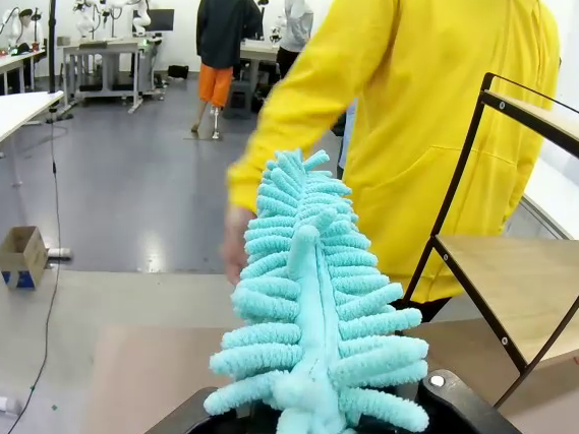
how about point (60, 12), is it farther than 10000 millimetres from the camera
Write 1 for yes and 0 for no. 0
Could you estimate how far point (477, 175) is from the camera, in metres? 0.605 metres
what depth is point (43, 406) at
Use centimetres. 104.4 centimetres
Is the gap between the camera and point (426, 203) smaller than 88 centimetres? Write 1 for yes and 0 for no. 1
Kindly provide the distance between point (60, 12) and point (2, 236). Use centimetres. 391.9 centimetres
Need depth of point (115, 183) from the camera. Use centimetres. 253.4 centimetres
